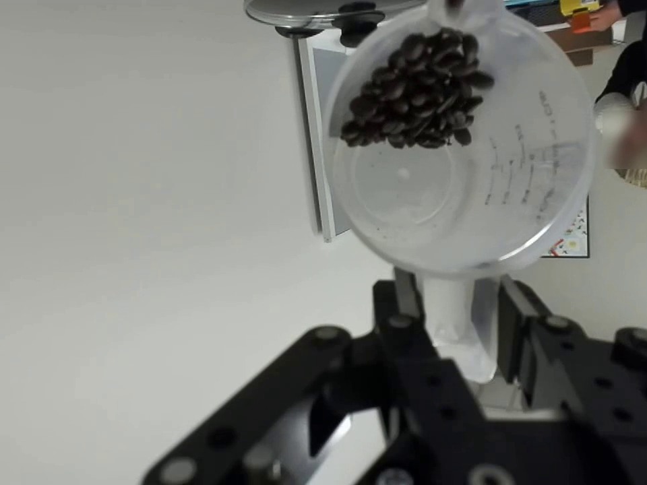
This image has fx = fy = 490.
In the real scene, point (453, 370) and point (191, 454) are separated by 5.2 cm, point to point.
Point (453, 370) is at a depth of 10.0 cm.
The distance from point (75, 424) to point (193, 252) is 35.4 cm.
Point (249, 225) sits 113.0 cm from the camera.
Measured from the camera, point (169, 292) sits behind point (75, 424) by 14.6 cm.
Of point (49, 116) and point (191, 454), the one nearer the lens is point (191, 454).
